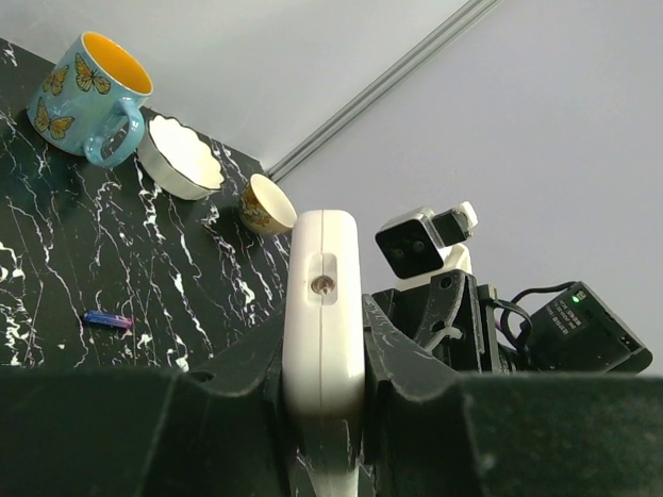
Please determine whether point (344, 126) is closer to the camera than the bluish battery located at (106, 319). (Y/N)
N.

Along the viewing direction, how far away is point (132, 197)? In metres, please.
That's 0.528 metres.

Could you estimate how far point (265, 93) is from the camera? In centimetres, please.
It's 78.9 centimetres away.

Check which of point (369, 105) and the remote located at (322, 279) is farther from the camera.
Point (369, 105) is the more distant one.

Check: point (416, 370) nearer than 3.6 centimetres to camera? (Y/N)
N.

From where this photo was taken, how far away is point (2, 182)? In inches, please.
Around 15.4 inches.

